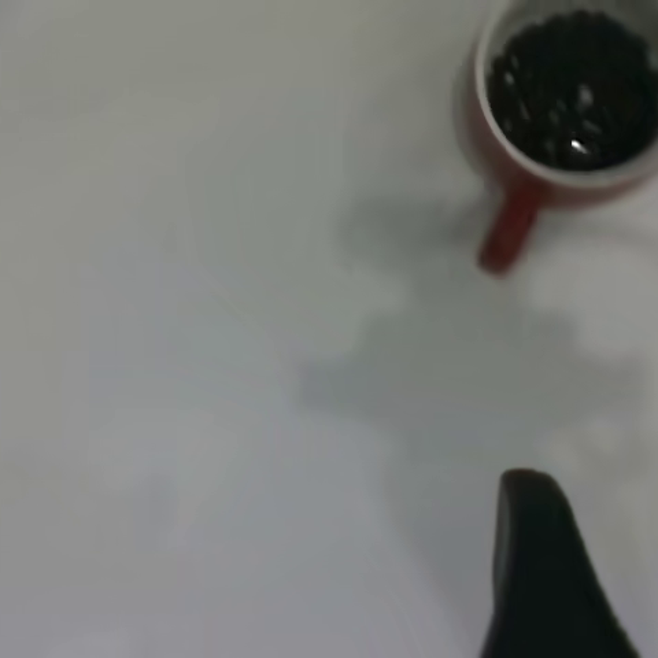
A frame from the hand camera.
1. The red mug at pixel x=533, y=185 and the pink handle at pixel x=512, y=226: distance?
2.0 cm
2. What's the depth to the pink handle at pixel x=512, y=226?
(A) 22.1 cm
(B) 34.2 cm
(B)
3. Please work out how wide the pink handle at pixel x=512, y=226 is.
1.5 cm
4. From the camera, how far is the red mug at pixel x=533, y=185?
(A) 32.9 cm
(B) 19.8 cm
(A)
